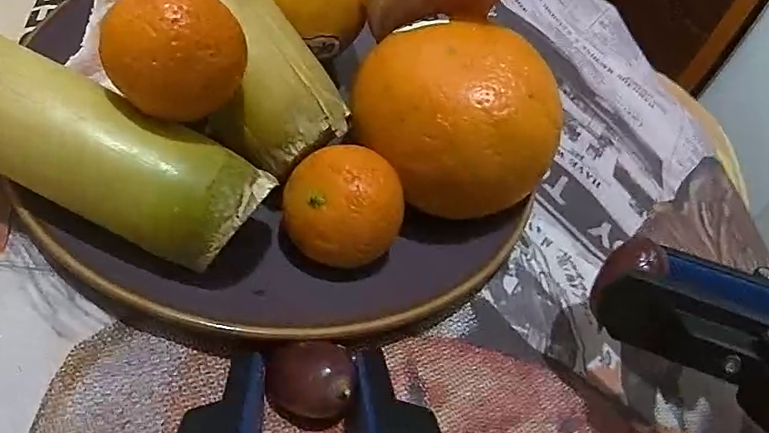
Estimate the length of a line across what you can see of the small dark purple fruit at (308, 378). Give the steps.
Actual size ≈ 2.0 cm
Edge pixels: (308, 341), (308, 423)
Size in the image = 423 - 341 = 82 px
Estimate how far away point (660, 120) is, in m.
0.27
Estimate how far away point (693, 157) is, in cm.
26.1
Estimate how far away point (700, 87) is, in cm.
103.6
